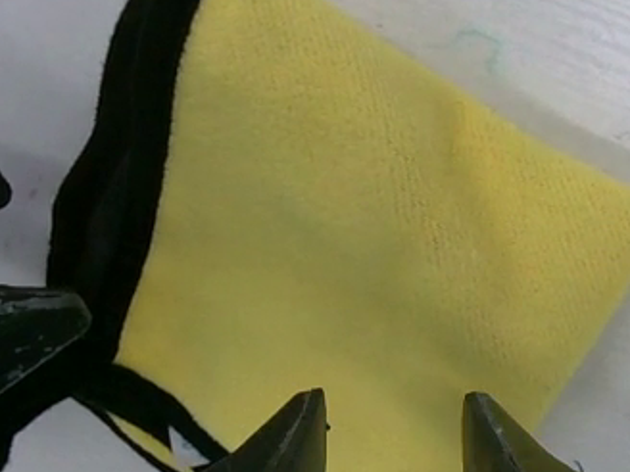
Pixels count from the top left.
11 centimetres — is point (41, 396) closer than that to the camera?
Answer:
No.
how far away is point (162, 373) from the camera in this shot
Answer:
23.5 centimetres.
At what distance from the camera does point (473, 175) appear?
Answer:
17.9 centimetres.
Could you check if point (531, 244) is closer to the camera than 40 centimetres?
Answer:
Yes.
